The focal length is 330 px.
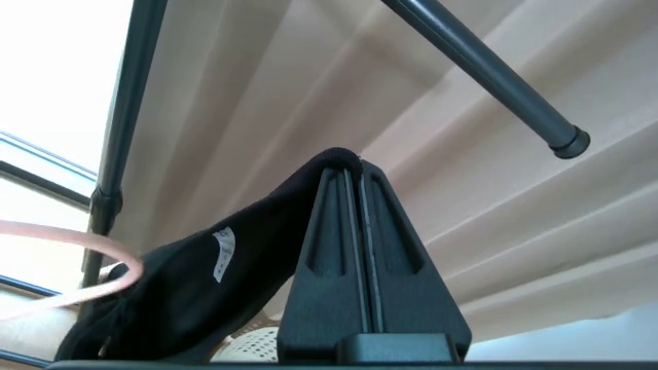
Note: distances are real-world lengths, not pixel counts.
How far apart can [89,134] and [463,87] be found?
106.7 cm

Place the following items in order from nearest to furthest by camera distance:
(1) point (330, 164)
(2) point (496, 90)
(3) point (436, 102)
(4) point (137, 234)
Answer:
(1) point (330, 164), (2) point (496, 90), (3) point (436, 102), (4) point (137, 234)

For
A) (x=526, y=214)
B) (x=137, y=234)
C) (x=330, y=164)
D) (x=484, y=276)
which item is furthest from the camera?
(x=137, y=234)

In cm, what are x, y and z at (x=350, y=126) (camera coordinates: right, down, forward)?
(3.3, -9.1, 51.5)

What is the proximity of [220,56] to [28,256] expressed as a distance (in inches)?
37.27

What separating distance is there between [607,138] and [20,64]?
1.27 metres

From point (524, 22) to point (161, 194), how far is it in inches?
29.22

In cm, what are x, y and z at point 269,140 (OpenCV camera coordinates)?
(-10.6, -8.3, 60.5)

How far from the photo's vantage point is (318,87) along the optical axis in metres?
0.52

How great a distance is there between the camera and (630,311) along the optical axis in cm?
73.8

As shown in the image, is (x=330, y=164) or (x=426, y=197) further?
(x=426, y=197)

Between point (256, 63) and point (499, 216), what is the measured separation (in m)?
0.47

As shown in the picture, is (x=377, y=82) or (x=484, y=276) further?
(x=484, y=276)

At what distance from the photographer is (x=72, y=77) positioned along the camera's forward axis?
0.86 meters

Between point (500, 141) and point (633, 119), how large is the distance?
15.1 cm

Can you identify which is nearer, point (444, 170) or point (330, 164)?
point (330, 164)

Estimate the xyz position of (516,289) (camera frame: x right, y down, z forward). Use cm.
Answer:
(42.8, 23.5, 75.1)

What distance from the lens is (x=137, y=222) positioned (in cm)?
85.6

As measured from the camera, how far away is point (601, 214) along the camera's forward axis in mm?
514

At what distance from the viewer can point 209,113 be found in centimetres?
55.9

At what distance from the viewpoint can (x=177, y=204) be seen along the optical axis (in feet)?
2.44

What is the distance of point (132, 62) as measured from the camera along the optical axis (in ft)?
0.84

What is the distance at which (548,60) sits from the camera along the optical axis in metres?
0.43
